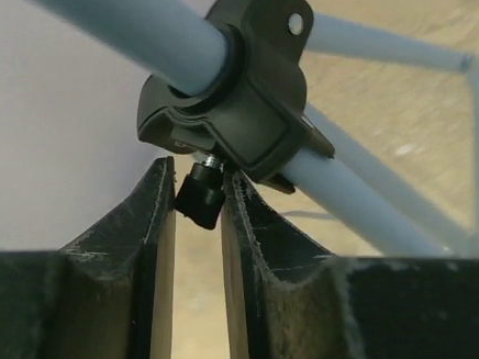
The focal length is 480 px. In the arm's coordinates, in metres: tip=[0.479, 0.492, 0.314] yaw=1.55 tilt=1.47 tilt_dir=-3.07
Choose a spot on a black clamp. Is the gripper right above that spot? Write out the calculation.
Black clamp: at (238, 124)
Where the gripper would land: (477, 335)
Offset right in the image ≈ 0.035 m (measured in the arm's xy plane; from this camera angle, the point appears left of the landing spot)
Offset up in the image ≈ 0.000 m
Image right, in the arm's axes = (cos(yaw), sin(yaw)) = (cos(1.55), sin(1.55)) = (0.021, 1.000)
Image up, in the arm's axes = (-sin(yaw), cos(yaw)) = (-1.000, 0.021)
Move = offset right · image right + offset up · image up = 0.035 · (0.021, 1.000) + 0.000 · (-1.000, 0.021) = (0.001, 0.035) m
Goal = tip + move = (0.479, 0.492) + (0.001, 0.035) = (0.480, 0.527) m
Distance to move = √(0.001² + 0.035²) = 0.035 m
Lined up (within 0.02 m)? 0.035 ≥ 0.02, so no
